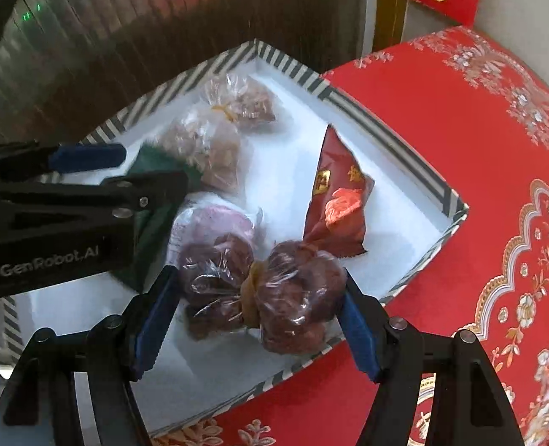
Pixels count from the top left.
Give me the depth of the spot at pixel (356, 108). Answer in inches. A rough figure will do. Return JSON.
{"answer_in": 6}
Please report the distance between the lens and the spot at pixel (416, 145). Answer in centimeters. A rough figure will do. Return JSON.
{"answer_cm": 18}
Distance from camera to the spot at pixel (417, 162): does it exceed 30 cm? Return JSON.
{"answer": false}
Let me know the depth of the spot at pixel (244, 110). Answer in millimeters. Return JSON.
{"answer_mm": 171}
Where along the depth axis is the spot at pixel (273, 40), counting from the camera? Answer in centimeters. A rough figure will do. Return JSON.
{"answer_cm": 37}
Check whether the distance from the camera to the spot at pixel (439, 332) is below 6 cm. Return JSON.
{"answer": false}
